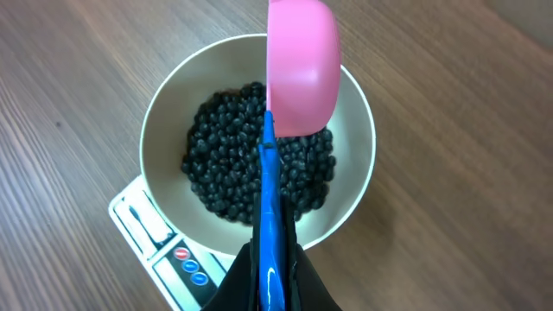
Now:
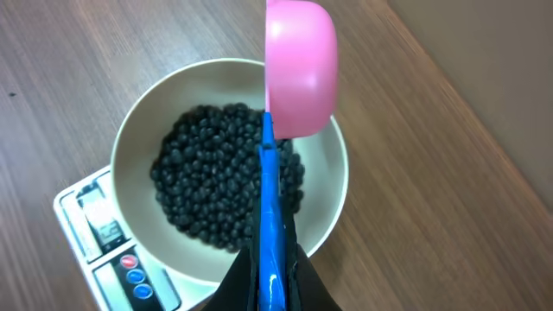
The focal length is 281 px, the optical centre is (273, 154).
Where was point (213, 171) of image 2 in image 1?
[240, 153]
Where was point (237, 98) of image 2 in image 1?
[252, 75]
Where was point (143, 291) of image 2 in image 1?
[200, 278]
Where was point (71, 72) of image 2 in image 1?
[100, 92]
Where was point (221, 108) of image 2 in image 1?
[236, 91]
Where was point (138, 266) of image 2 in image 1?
[191, 257]
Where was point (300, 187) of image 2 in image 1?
[331, 153]
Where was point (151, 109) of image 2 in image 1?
[168, 105]
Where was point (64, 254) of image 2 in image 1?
[127, 256]
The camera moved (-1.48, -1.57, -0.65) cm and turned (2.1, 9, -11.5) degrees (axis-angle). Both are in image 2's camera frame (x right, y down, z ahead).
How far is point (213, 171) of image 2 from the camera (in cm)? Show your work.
Match in image 1: (240, 153)
Lens distortion: small
Corrected for the turn = (240, 153) rotated by (-2.1, -9, 11.5) degrees = (194, 152)
Parallax in x = 194 - 213 = -19 px
Pixels from centre = 194 - 273 = -79 px
Depth = (focal length * move right - pixels from centre * move ahead) / parallax = (281 * (-1.48) - (-79) * (-0.65)) / (-19) = (-415.88 - 51.35) / (-19) = -467.23 / (-19) = 24.6 cm
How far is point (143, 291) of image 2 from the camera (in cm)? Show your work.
Match in image 1: (200, 278)
Lens distortion: small
Corrected for the turn = (200, 278) rotated by (-2.1, -9, 11.5) degrees = (122, 276)
Parallax in x = 122 - 143 = -21 px
Pixels from centre = 122 - 273 = -151 px
Depth = (focal length * move right - pixels from centre * move ahead) / parallax = (281 * (-1.48) - (-151) * (-0.65)) / (-21) = (-415.88 - 98.15) / (-21) = -514.03 / (-21) = 24.5 cm
